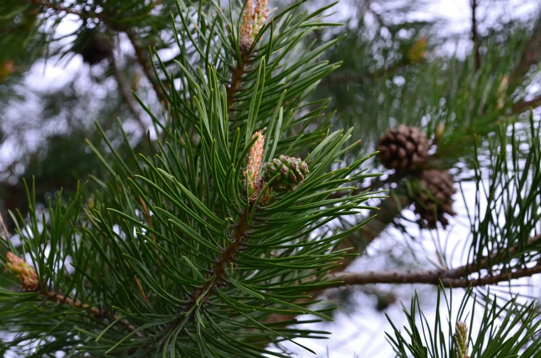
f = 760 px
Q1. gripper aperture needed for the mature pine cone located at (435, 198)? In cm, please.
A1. ~3.2 cm

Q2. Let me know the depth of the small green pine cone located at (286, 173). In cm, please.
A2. ~37.1 cm

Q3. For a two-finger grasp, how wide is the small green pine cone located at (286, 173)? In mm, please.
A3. ~18 mm

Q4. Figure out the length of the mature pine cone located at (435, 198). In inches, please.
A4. ~2.0 in

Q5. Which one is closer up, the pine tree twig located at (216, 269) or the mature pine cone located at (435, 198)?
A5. the pine tree twig

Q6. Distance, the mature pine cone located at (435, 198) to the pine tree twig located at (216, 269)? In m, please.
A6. ~0.284 m

